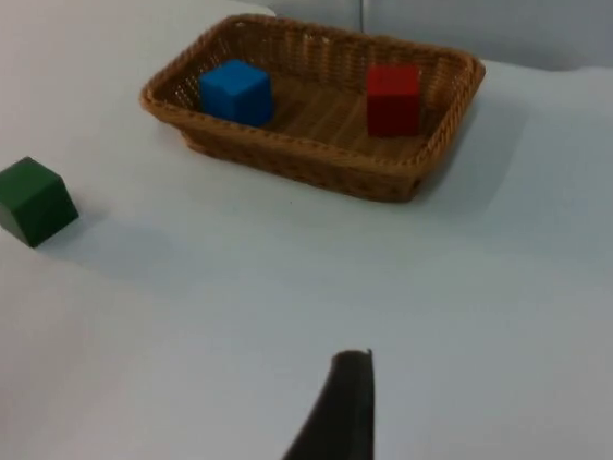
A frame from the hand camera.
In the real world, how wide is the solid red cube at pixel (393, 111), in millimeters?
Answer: Maybe 48 mm.
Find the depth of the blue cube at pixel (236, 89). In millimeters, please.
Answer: 624 mm.
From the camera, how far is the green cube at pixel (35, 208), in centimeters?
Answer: That's 55.3 cm.
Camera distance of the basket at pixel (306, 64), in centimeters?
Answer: It's roughly 71.5 cm from the lens.
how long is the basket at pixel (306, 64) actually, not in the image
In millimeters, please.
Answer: About 294 mm, I think.
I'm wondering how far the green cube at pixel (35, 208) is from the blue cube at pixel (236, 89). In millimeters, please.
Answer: approx 204 mm
